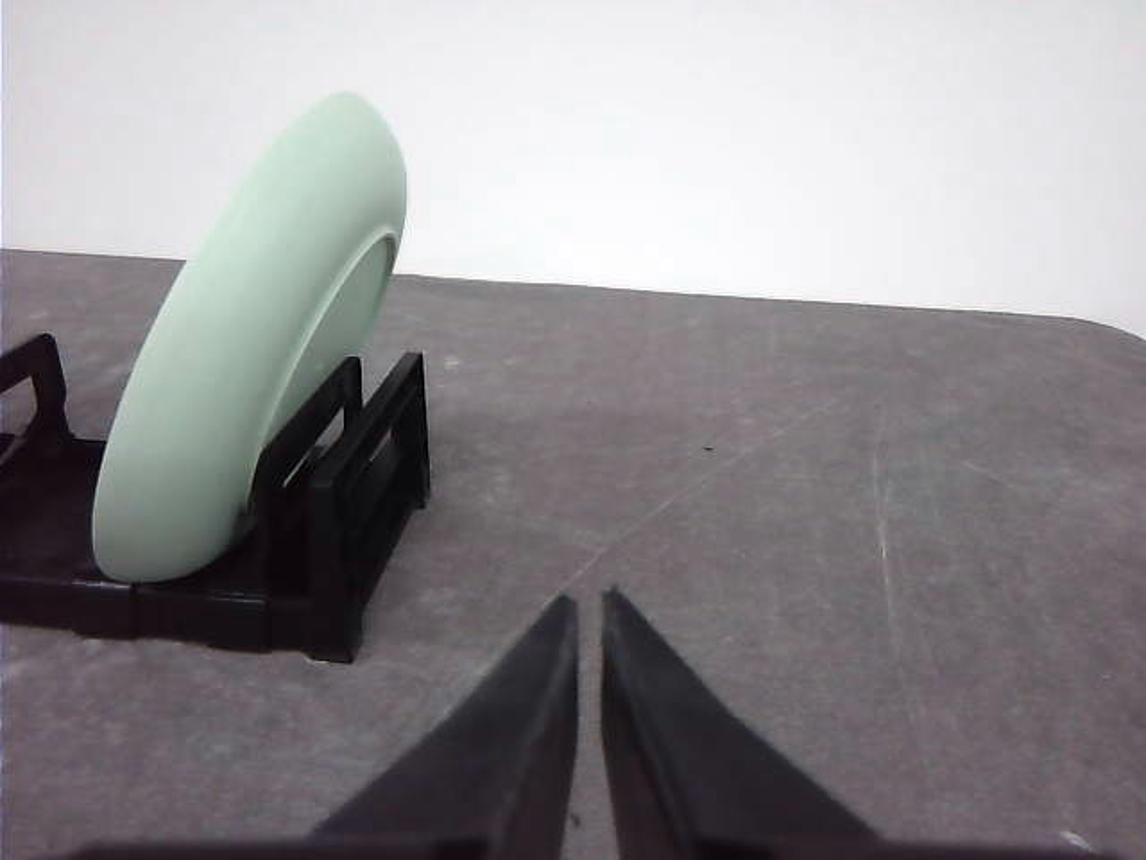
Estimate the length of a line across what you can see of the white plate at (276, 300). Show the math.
True size ~ 17.3 cm
Edge pixels: (100, 565), (389, 132)
Size in pixels = sqrt((389 - 100)**2 + (565 - 132)**2) = 521 px
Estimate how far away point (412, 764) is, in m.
0.08
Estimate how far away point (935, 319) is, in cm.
68.3
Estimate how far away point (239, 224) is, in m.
0.23
